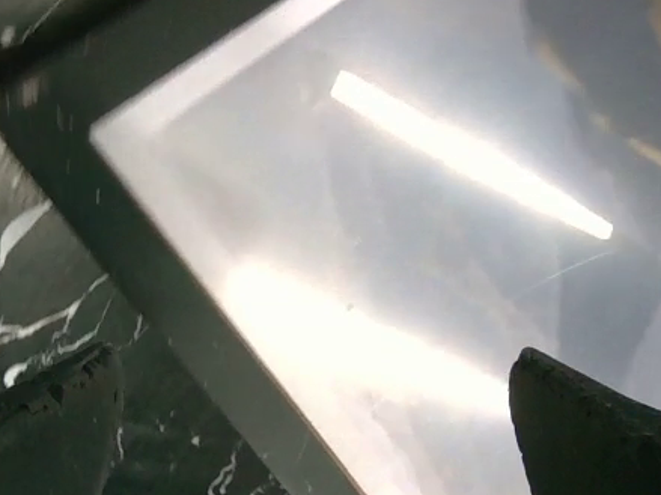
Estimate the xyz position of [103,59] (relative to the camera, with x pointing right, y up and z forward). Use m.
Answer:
(-0.068, 0.056, 0.197)

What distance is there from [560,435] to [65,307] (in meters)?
0.182

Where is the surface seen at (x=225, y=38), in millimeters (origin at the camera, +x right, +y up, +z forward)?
(-34, 67, 212)

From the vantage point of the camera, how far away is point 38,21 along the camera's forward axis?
0.605 ft

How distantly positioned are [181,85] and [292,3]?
46 millimetres

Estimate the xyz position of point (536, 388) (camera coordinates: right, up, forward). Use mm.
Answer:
(42, -29, 132)

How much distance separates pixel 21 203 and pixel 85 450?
0.110 m

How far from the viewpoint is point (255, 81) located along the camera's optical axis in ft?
0.721

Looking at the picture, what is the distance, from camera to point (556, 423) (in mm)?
119

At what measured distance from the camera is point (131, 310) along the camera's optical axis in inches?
9.96

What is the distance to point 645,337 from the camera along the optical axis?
30.8cm

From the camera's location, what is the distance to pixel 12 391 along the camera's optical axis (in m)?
0.110

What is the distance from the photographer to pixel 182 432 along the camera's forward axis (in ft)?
1.004

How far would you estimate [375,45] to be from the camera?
9.27 inches

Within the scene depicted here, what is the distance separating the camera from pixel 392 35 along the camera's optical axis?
237mm

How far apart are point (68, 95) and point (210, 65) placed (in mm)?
45
